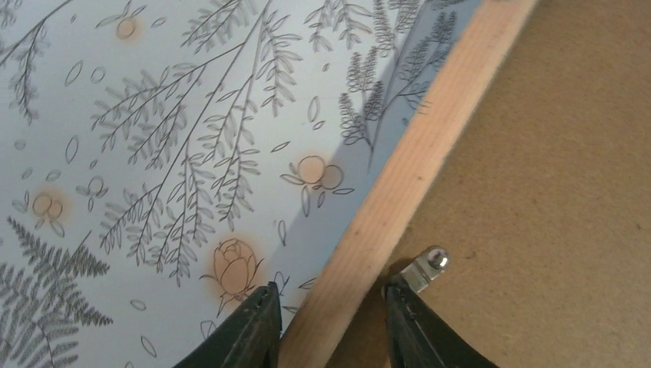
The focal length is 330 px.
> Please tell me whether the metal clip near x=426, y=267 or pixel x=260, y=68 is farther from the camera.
Pixel x=260, y=68.
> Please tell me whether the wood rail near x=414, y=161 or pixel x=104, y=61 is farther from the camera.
Pixel x=104, y=61.
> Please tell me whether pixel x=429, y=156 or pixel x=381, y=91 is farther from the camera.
Pixel x=381, y=91.
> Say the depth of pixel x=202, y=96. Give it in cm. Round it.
13 cm.
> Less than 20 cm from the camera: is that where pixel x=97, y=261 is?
Yes.
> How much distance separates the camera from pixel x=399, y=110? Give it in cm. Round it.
12 cm.
